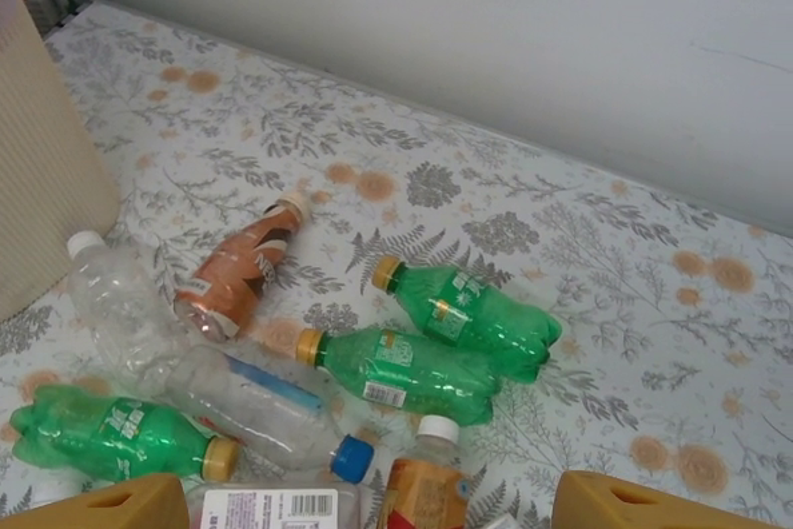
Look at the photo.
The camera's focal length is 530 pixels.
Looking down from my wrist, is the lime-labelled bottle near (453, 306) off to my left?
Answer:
nope
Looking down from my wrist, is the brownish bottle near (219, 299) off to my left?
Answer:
yep
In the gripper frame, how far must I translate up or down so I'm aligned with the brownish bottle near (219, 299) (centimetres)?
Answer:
down by 10.7cm
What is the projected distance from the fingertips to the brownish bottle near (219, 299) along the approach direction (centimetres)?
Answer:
31.0cm
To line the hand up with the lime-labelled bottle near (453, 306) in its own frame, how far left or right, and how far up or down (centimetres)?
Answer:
right by 6.7cm, down by 11.0cm
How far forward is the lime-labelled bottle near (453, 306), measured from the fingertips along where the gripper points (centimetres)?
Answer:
30.5cm
